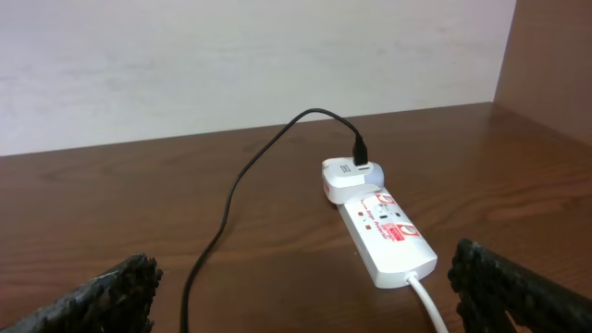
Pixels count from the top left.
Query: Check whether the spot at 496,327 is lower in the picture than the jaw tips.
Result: yes
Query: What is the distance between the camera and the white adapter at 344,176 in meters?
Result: ~0.344 metres
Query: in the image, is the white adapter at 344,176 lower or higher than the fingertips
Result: higher
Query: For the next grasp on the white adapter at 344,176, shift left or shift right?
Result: right
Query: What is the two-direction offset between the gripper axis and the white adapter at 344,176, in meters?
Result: 0.057 metres to the right and 0.083 metres down
